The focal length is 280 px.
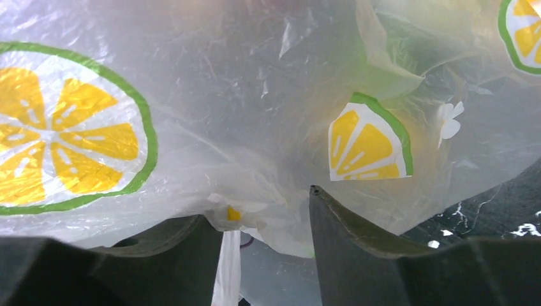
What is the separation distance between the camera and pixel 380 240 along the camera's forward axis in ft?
0.252

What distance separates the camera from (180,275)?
0.074 meters

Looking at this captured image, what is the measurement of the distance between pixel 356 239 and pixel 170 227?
5.8 centimetres

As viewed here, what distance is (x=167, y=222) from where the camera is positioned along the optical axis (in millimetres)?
93

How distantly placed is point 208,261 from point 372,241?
6.2cm

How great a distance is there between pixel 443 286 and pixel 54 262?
2.13 inches

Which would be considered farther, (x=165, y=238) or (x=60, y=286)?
(x=165, y=238)

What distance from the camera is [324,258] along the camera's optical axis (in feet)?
0.359

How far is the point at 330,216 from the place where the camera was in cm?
10.1

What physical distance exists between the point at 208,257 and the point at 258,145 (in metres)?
0.064

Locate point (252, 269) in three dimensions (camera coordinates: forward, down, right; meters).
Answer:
(0.704, 0.291, -0.048)

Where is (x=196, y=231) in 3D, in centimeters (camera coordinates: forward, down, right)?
(8.9, 2.4, -2.4)

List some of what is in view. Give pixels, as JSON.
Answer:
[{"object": "twisted white strip", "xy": [227, 268]}, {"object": "bag", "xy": [254, 95]}]

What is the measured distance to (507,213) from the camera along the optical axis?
33.4 cm

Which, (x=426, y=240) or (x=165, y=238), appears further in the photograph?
(x=426, y=240)

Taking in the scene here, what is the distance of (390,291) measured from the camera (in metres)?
0.054

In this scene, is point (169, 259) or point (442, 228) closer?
point (169, 259)

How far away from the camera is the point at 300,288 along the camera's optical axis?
24.06 inches
